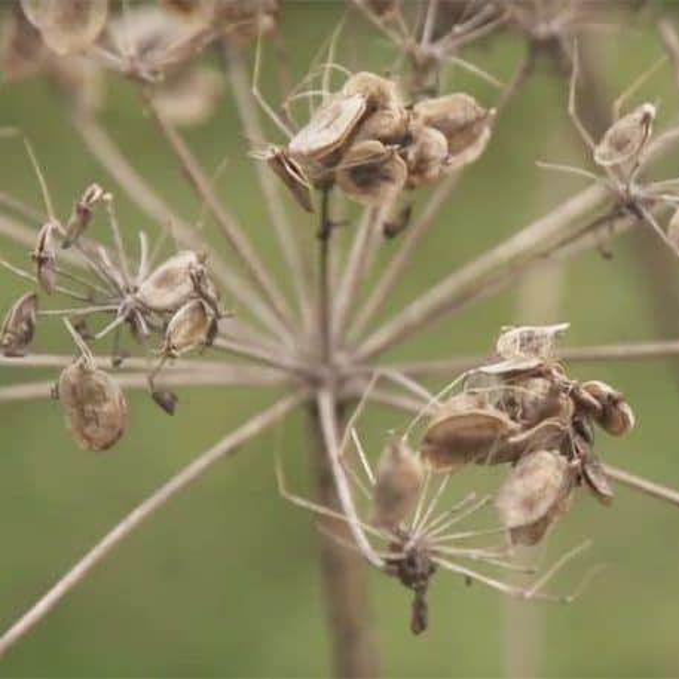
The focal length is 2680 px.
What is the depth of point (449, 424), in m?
0.230
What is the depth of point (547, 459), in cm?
23.0
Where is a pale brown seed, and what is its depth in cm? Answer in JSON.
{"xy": [534, 495], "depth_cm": 23.0}
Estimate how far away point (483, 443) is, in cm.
23.3
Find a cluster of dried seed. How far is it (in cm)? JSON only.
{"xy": [379, 141], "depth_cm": 24.6}
